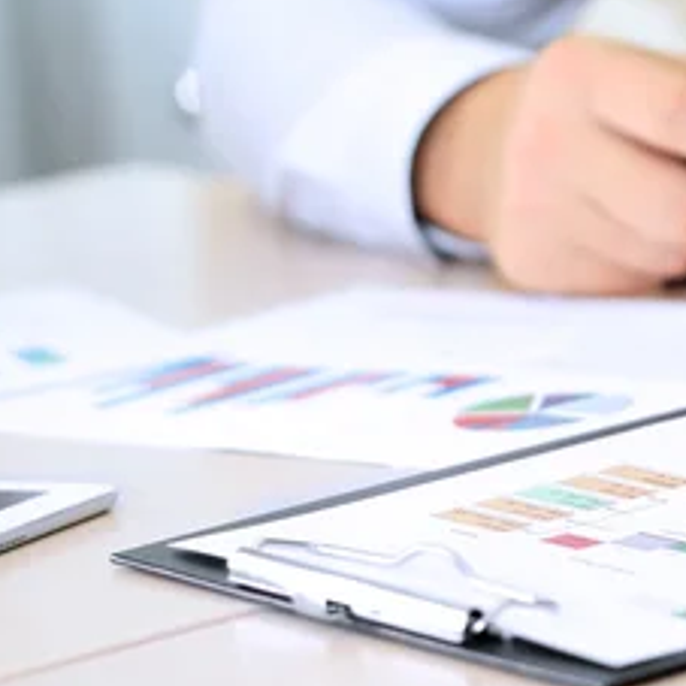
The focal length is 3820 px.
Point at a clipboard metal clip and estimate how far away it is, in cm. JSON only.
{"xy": [382, 587], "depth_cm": 89.4}
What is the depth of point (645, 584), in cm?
89.2
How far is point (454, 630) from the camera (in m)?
0.873
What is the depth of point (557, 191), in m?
1.338
